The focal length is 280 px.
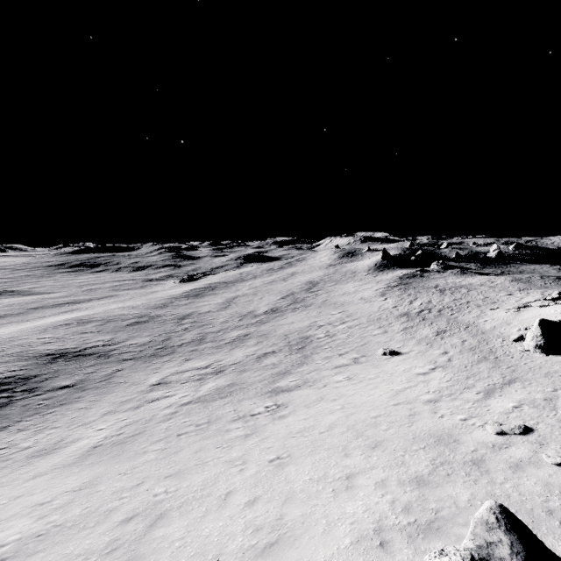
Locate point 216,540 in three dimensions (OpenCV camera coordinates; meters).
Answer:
(-1.79, 7.20, 7.77)

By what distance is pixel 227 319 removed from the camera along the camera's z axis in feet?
152

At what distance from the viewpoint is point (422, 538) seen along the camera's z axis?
665 centimetres

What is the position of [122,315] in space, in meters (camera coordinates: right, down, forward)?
(-29.86, 6.53, 52.94)

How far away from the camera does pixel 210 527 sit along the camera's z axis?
8305 mm

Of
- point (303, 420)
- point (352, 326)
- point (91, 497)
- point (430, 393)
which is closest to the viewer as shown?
point (91, 497)

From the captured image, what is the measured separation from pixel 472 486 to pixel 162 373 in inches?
1006

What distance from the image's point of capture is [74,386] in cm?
2492

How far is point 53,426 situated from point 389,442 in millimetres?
21405

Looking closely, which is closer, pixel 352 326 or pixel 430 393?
pixel 430 393

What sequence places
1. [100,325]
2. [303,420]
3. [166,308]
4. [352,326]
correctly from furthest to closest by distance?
[166,308], [100,325], [352,326], [303,420]

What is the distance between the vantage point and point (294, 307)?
48469 mm

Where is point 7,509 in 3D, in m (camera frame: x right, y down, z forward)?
(-10.86, 9.12, 11.16)

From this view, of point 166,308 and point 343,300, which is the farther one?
point 166,308

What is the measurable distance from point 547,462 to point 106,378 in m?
30.6

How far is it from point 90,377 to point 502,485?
3089cm

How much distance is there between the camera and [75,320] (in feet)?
164

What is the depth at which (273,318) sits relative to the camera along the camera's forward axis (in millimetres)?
43750

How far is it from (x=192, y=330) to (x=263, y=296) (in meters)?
22.6

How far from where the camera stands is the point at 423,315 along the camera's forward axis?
109ft

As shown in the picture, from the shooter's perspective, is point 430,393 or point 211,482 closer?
point 211,482

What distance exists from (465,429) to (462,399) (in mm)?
3453

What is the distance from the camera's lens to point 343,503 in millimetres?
8219
